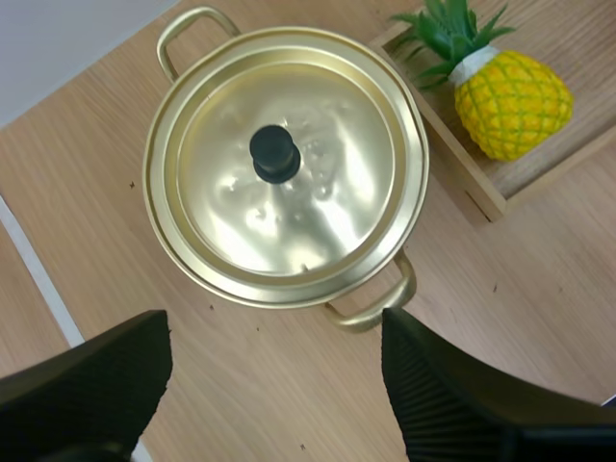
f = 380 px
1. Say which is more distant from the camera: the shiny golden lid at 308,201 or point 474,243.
Point 474,243
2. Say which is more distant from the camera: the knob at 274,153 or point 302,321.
Point 302,321
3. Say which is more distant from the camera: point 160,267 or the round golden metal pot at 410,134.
Point 160,267
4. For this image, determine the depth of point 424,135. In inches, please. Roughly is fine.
8 inches
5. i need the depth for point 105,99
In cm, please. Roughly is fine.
32 centimetres
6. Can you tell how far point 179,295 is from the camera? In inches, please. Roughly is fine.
11 inches
